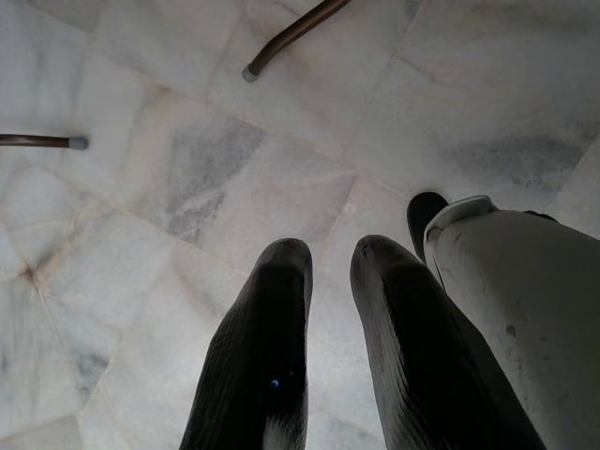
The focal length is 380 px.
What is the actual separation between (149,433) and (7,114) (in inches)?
30.43

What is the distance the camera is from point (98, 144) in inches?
31.04

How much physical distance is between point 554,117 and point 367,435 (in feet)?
2.010

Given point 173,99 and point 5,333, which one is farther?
point 5,333

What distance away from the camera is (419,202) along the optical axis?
2.060 feet

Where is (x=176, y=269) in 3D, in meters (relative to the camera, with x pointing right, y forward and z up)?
(-0.250, 0.747, -0.086)

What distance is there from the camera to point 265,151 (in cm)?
69.1

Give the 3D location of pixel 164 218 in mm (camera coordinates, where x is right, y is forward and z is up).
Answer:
(-275, 749, 13)

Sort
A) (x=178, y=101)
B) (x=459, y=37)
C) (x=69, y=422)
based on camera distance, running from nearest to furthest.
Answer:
(x=459, y=37) → (x=178, y=101) → (x=69, y=422)

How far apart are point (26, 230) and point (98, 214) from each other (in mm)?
199

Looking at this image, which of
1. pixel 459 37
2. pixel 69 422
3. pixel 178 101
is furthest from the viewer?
pixel 69 422

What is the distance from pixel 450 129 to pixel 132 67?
2.051 ft

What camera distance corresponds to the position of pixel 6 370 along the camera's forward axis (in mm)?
866

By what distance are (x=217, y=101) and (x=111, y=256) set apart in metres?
0.387

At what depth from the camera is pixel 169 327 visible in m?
0.757

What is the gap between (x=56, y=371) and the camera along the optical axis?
2.729 feet

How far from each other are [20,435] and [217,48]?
37.64 inches

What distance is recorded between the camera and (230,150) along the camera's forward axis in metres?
0.708

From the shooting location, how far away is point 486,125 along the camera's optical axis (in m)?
0.608

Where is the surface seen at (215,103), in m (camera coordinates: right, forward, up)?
(-0.167, 0.713, 0.229)

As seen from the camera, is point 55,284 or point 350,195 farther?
point 55,284

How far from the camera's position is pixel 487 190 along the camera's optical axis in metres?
0.611
